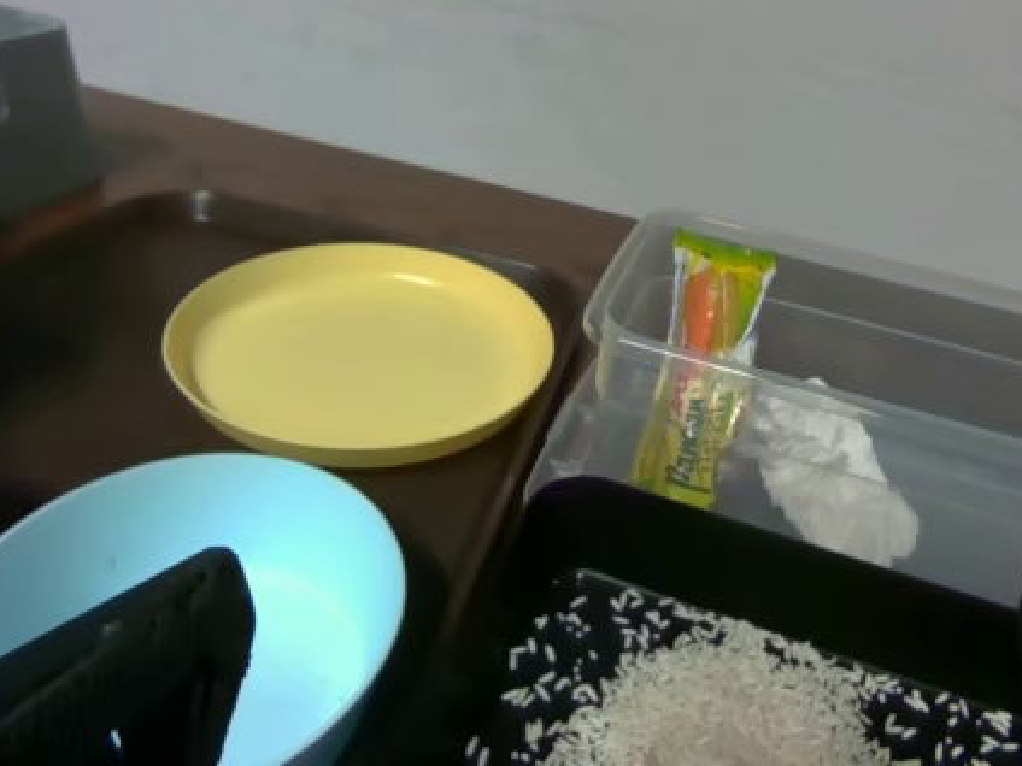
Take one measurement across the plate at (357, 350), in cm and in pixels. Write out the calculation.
Actual size ≈ 18.2 cm
Edges: (162, 355), (553, 355)
Apparent size = 553 - 162 = 391 px
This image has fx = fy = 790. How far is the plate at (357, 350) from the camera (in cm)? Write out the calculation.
Distance from the camera = focal length × actual size / apparent size = 790 × 18.2 / 391 = 36.8 cm
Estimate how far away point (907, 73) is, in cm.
52.5
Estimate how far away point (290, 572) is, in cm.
26.2
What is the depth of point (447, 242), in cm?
53.3
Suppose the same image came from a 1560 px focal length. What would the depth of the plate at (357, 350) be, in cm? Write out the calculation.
Distance from the camera = focal length × actual size / apparent size = 1560 × 18.2 / 391 = 72.6 cm
